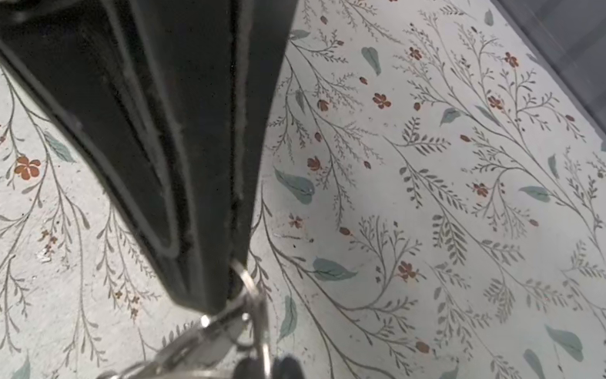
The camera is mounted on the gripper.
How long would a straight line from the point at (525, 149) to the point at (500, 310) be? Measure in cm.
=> about 16.4cm
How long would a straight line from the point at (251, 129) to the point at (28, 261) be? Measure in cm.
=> about 25.2cm
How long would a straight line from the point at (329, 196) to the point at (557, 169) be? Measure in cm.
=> about 24.7cm
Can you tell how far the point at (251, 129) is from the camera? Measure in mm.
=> about 93mm
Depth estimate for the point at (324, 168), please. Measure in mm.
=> about 403mm
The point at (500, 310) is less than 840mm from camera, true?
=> yep
